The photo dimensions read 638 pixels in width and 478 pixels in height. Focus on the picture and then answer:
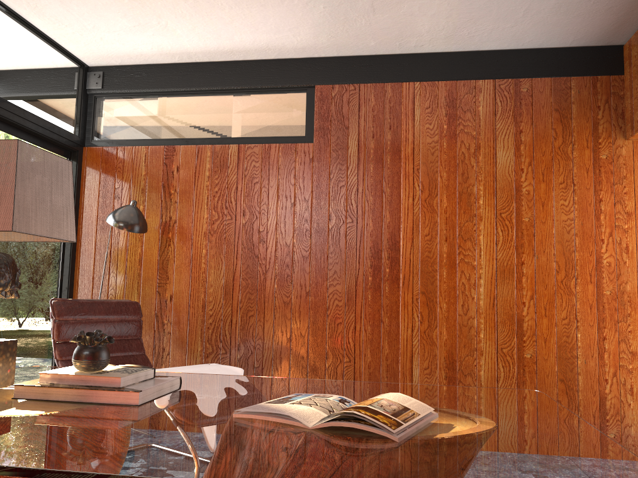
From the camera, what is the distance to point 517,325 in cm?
347

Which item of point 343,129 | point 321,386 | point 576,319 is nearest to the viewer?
point 321,386

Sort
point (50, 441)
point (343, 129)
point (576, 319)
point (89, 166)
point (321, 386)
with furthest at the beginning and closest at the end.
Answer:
point (89, 166) > point (343, 129) > point (576, 319) > point (321, 386) > point (50, 441)

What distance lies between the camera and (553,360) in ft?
11.2

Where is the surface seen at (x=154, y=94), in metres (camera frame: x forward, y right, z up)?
(4.03, -1.19, 1.05)

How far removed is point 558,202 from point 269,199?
186 centimetres

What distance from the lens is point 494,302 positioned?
3.51 metres

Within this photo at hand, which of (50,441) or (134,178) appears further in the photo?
(134,178)

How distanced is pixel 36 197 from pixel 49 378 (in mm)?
549

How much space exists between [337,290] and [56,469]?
279 centimetres

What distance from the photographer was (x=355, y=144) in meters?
3.75

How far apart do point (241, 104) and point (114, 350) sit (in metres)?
1.86

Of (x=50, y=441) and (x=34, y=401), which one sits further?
(x=34, y=401)

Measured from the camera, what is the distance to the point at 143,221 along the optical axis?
139 inches

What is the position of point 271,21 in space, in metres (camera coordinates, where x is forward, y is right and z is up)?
(3.37, -0.29, 1.32)

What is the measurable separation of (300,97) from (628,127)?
2109 mm

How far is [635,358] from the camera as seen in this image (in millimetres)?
3354

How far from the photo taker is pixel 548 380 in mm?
3412

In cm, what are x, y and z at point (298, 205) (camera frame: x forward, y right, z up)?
(376, -14, 22)

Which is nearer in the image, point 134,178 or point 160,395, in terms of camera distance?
point 160,395

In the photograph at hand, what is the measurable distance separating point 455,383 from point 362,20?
90.3 inches

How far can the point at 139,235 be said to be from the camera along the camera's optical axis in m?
3.91

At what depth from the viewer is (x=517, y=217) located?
3541 millimetres
